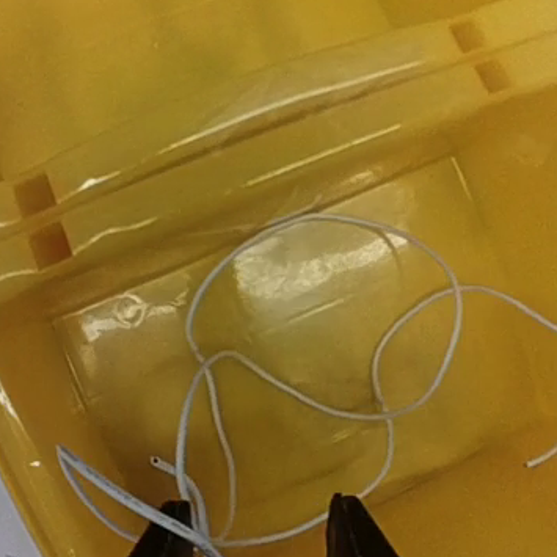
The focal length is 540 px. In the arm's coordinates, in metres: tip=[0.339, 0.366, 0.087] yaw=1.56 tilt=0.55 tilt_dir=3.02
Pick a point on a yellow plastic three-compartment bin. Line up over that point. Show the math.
Yellow plastic three-compartment bin: at (140, 69)
Spot straight below the gripper: (244, 437)
Error right in the image ≈ -0.033 m
Error up in the image ≈ 0.119 m
Image right, in the arm's axes = (cos(yaw), sin(yaw)) = (cos(1.56), sin(1.56)) = (0.011, 1.000)
Image up, in the arm's axes = (-sin(yaw), cos(yaw)) = (-1.000, 0.011)
Move = error right × image right + error up × image up = -0.033 × (0.011, 1.000) + 0.119 × (-1.000, 0.011) = (-0.119, -0.032) m
New position = tip + move = (0.339, 0.366) + (-0.119, -0.032) = (0.220, 0.334) m
Length of the move = √((-0.119)² + (-0.032)²) = 0.123 m
Already lined up (within 0.02 m)? 0.123 ≥ 0.02, so no
